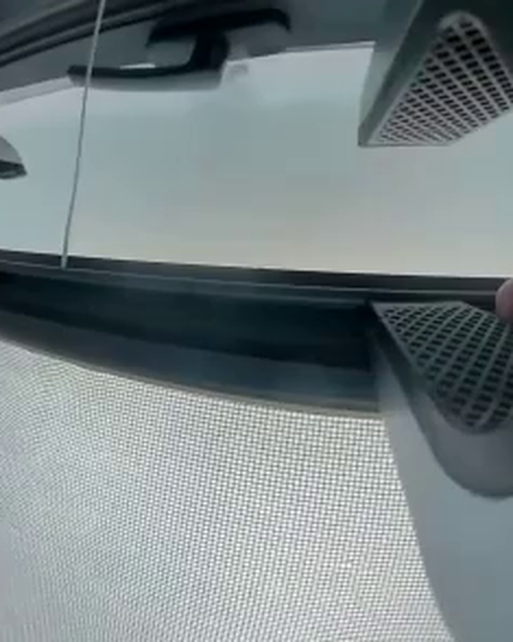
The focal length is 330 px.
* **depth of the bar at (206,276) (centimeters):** 12.1
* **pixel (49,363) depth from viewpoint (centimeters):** 22.0
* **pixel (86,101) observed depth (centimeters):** 24.0
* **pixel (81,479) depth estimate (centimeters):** 20.4
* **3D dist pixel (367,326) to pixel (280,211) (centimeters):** 11.0
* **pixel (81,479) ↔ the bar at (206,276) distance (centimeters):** 17.8
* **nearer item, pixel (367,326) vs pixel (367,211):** pixel (367,326)
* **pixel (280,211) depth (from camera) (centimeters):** 19.5
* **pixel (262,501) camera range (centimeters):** 18.9
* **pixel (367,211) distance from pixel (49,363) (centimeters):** 24.2
